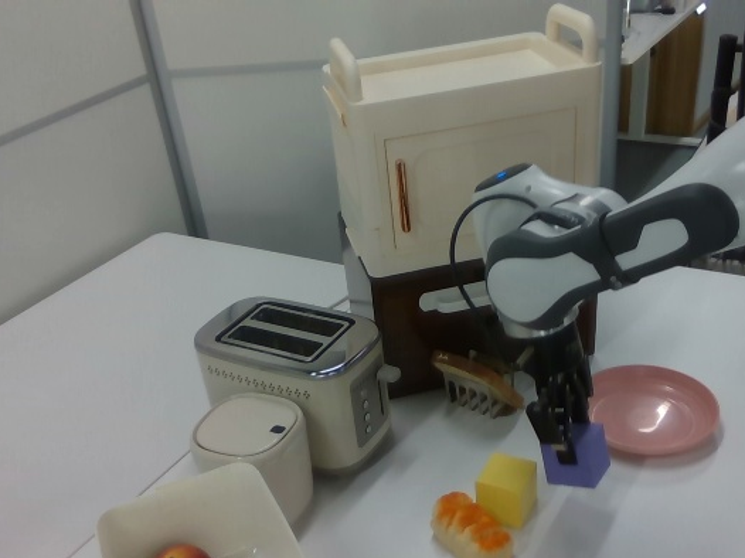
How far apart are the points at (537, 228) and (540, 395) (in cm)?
24.3
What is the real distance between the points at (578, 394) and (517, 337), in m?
0.114
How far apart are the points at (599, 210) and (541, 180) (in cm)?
7.5
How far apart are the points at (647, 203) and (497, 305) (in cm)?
18.3
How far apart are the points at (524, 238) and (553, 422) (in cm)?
26.3
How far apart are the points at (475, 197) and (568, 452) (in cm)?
32.5
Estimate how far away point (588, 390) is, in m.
1.061
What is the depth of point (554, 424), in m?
0.976
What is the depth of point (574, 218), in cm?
82.5
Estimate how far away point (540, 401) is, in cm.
97.7
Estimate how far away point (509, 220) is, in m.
0.896
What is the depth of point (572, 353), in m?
0.970
